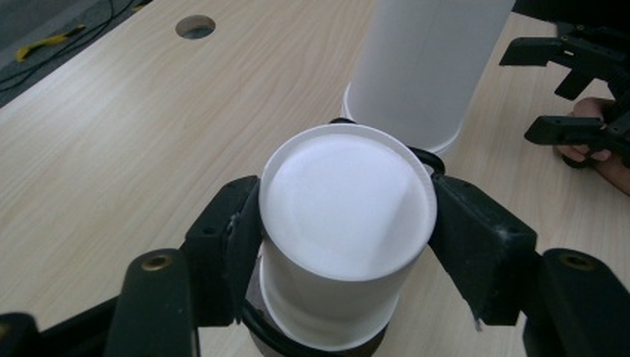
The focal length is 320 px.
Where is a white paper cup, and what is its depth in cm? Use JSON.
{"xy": [348, 195], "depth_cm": 9.3}
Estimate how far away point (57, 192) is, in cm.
28.3
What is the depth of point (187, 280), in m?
0.061
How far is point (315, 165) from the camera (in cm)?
9.7
